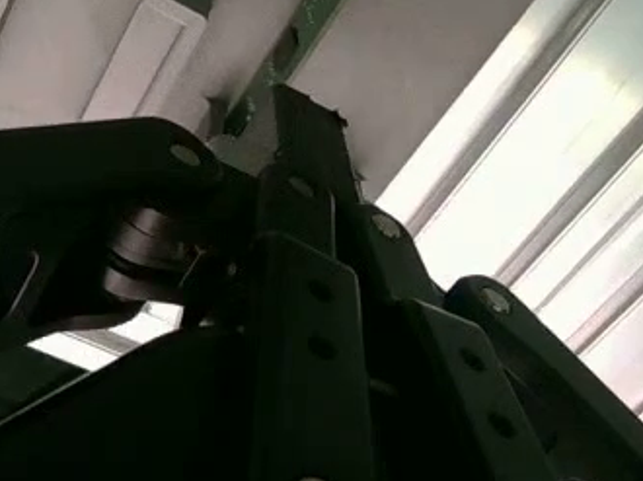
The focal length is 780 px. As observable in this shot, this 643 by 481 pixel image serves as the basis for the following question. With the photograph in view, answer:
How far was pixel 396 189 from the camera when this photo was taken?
0.803 feet

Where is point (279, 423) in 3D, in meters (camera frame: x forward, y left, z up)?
(0.073, 0.004, -0.017)

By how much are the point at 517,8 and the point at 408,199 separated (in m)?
0.068

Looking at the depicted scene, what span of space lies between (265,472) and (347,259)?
2.39 inches

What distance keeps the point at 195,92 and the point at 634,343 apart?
0.180 m

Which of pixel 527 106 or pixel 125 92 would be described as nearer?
pixel 125 92

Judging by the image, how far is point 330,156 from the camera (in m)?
0.147

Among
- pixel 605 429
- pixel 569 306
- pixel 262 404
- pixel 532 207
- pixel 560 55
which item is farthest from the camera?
pixel 569 306

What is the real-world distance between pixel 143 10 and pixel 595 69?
0.420 feet

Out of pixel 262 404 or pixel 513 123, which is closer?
pixel 262 404

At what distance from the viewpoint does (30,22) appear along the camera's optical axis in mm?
198

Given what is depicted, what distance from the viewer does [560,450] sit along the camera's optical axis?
11.1cm

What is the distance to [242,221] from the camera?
4.66 inches

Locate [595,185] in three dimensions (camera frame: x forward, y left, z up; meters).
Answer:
(0.248, -0.084, 0.017)

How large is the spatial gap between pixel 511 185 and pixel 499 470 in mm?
175

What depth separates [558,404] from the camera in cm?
11.5

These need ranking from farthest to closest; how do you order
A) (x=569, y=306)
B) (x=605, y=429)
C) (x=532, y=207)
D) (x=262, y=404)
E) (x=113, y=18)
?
(x=569, y=306) > (x=532, y=207) > (x=113, y=18) > (x=605, y=429) > (x=262, y=404)

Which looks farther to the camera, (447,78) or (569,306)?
(569,306)

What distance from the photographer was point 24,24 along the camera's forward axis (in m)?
0.199

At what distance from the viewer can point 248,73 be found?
8.31 inches

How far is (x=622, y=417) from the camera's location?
113 millimetres

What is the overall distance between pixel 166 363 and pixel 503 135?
17.4cm

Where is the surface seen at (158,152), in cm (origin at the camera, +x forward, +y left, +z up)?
(11.2, 2.4, 1.3)
